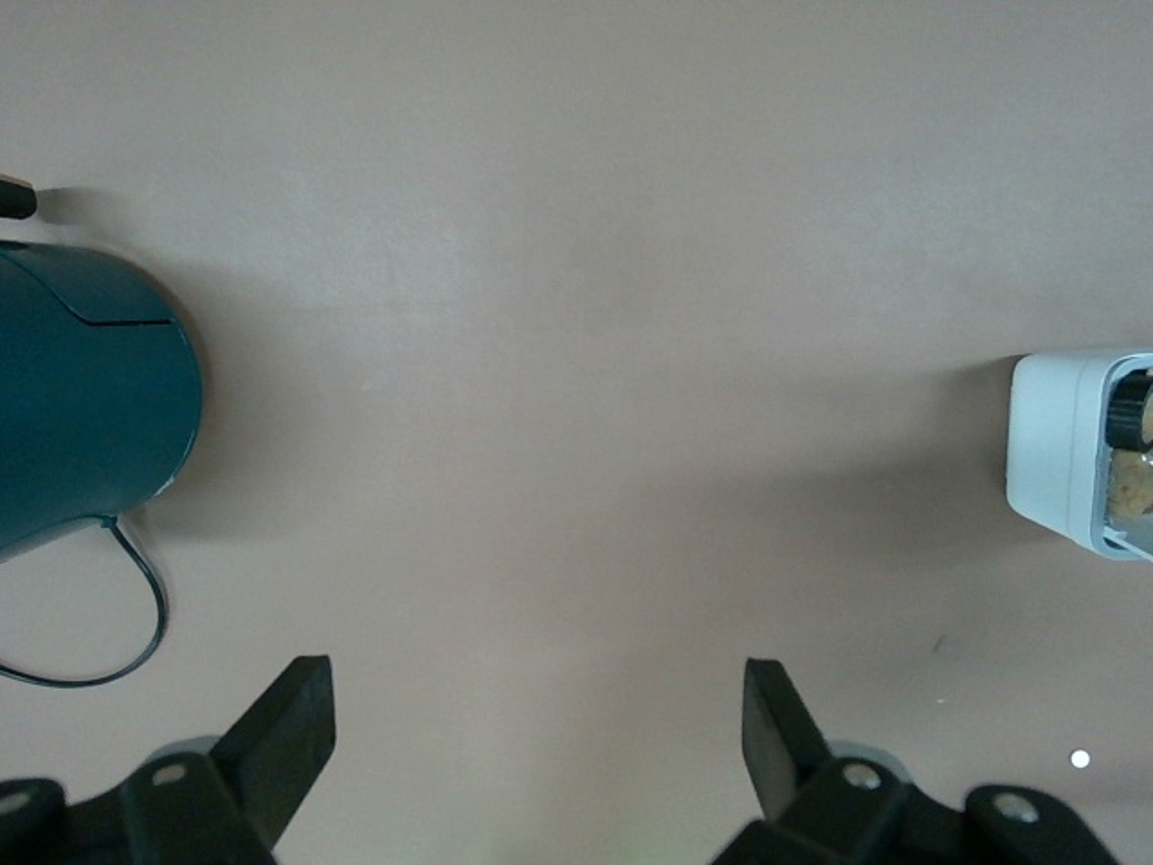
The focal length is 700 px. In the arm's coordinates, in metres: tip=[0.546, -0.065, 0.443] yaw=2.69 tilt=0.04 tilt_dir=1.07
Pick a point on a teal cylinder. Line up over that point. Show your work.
Teal cylinder: at (83, 399)
Going straight down, the gripper lands at: (571, 446)
Error right in the picture ≈ -0.312 m
Error up in the picture ≈ 0.059 m
Picture right, in the arm's axes = (cos(yaw), sin(yaw)) = (cos(2.69), sin(2.69)) = (-0.900, 0.436)
Picture up, in the arm's axes = (-sin(yaw), cos(yaw)) = (-0.436, -0.900)
Move = error right * picture right + error up * picture up = -0.312 * (-0.900, 0.436) + 0.059 * (-0.436, -0.900) = (0.255, -0.189) m
Goal = tip + move = (0.546, -0.065) + (0.255, -0.189) = (0.801, -0.254) m
Distance to move = sqrt(0.255^2 + (-0.189)^2) = 0.317 m
Lined up before moving (within 0.02 m)? 0.317 >= 0.02, so no
